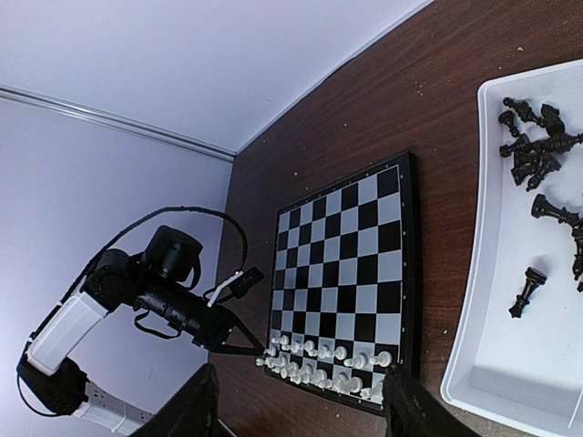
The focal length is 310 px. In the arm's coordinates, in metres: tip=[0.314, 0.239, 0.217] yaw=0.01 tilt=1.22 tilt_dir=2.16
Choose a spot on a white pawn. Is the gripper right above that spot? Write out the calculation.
White pawn: at (383, 360)
Where the gripper would land: (512, 347)
Gap right in the picture: about -0.125 m
Gap up in the picture: about 0.009 m (as if seen from straight overhead; perspective puts the point's pixel below the landing spot)
Picture right, in the arm's axes = (cos(yaw), sin(yaw)) = (cos(0.01), sin(0.01)) = (1.000, 0.010)
Picture up, in the arm's axes = (-sin(yaw), cos(yaw)) = (-0.010, 1.000)
Move = gap right * picture right + gap up * picture up = -0.125 * (1.000, 0.010) + 0.009 * (-0.010, 1.000) = (-0.125, 0.008) m
Target = tip + move = (0.314, 0.239) + (-0.125, 0.008) = (0.189, 0.247) m
Length of the move = sqrt((-0.125)^2 + 0.008^2) = 0.125 m
Lined up (within 0.02 m)? 0.125 >= 0.02, so no
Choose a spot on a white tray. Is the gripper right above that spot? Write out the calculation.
White tray: at (515, 369)
Where the gripper would land: (512, 347)
Gap right in the picture: about -0.001 m
Gap up in the picture: about -0.018 m
Picture right, in the arm's axes = (cos(yaw), sin(yaw)) = (cos(0.01), sin(0.01)) = (1.000, 0.010)
Picture up, in the arm's axes = (-sin(yaw), cos(yaw)) = (-0.010, 1.000)
Move = gap right * picture right + gap up * picture up = -0.001 * (1.000, 0.010) + (-0.018) * (-0.010, 1.000) = (-0.001, -0.018) m
Target = tip + move = (0.314, 0.239) + (-0.001, -0.018) = (0.313, 0.221) m
Length of the move = sqrt((-0.001)^2 + (-0.018)^2) = 0.018 m
Lined up (within 0.02 m)? 0.018 < 0.02, so yes
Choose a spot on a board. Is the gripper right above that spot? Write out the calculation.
Board: at (347, 287)
Where the gripper would land: (512, 347)
Gap right in the picture: about -0.174 m
Gap up in the picture: about 0.098 m
Picture right, in the arm's axes = (cos(yaw), sin(yaw)) = (cos(0.01), sin(0.01)) = (1.000, 0.010)
Picture up, in the arm's axes = (-sin(yaw), cos(yaw)) = (-0.010, 1.000)
Move = gap right * picture right + gap up * picture up = -0.174 * (1.000, 0.010) + 0.098 * (-0.010, 1.000) = (-0.175, 0.096) m
Target = tip + move = (0.314, 0.239) + (-0.175, 0.096) = (0.139, 0.335) m
Length of the move = sqrt((-0.175)^2 + 0.096^2) = 0.200 m
Lined up (within 0.02 m)? 0.200 >= 0.02, so no
